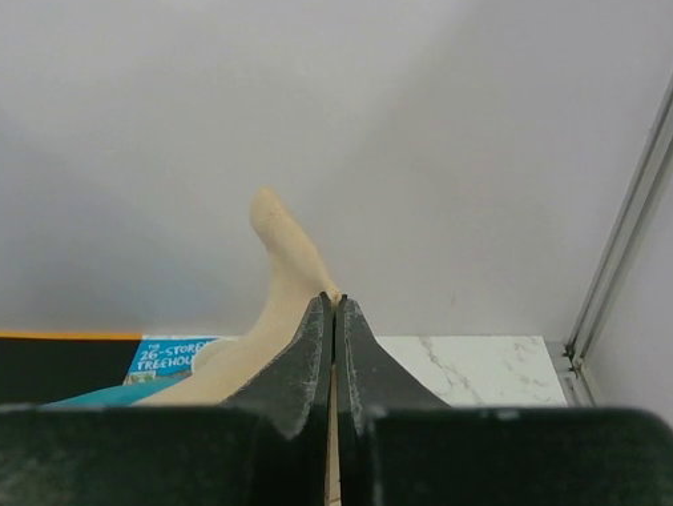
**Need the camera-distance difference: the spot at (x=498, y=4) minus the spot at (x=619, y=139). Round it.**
-4 inches

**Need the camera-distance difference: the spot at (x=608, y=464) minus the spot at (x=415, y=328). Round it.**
-32 inches

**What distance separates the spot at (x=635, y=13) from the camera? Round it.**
21 inches

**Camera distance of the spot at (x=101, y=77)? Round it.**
23 inches

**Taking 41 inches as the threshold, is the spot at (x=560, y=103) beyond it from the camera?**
nope

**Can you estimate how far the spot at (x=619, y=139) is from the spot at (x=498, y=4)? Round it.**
9 inches

